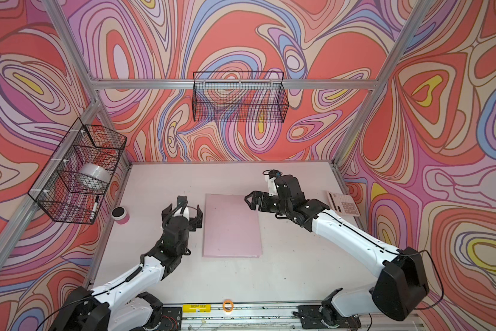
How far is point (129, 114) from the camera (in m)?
1.04
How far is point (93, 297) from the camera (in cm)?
43.6
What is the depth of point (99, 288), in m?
0.46
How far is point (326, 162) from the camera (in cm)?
127.8
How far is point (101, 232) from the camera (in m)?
1.01
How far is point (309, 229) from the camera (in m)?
0.59
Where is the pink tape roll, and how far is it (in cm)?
(119, 213), 95.6 cm
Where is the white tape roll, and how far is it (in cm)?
(90, 169), 76.5 cm
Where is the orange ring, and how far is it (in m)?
(227, 301), 0.779 m
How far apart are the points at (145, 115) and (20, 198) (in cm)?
61.5
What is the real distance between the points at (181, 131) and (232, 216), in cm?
51.5
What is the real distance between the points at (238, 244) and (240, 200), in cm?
23.0
